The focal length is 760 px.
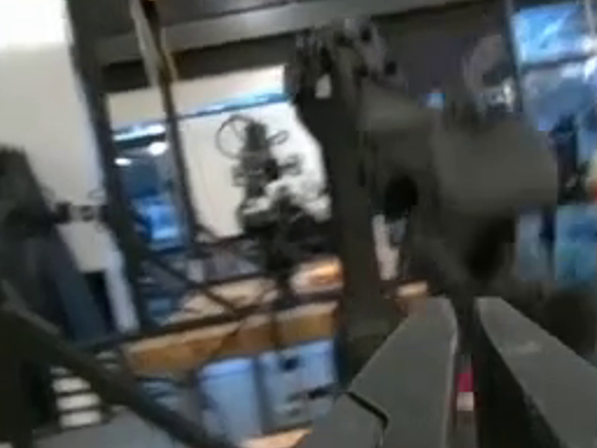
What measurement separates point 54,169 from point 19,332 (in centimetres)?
311.7

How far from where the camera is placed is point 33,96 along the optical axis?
375.6 cm

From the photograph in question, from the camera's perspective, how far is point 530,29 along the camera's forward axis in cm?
442.2

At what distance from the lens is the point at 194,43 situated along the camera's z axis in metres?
4.596

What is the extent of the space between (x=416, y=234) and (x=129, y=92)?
3.474m

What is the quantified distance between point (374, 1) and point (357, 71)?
13.894 ft

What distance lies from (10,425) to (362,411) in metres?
0.774

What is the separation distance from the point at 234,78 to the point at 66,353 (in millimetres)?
3931

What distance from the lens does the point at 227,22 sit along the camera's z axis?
4.580 meters

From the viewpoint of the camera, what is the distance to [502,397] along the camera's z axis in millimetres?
82

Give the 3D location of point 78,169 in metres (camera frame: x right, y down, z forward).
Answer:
(-1.018, -0.260, 3.750)

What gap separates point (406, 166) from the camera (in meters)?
0.399

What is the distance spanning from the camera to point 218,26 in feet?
15.046

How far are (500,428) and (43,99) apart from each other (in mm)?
3913

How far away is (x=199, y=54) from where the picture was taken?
4.602 m

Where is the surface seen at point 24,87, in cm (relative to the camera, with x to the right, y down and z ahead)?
(-126.5, -64.2, 375.9)

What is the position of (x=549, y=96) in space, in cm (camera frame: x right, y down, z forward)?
(151.5, -76.9, 442.9)

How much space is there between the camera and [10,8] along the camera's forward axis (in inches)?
148.63
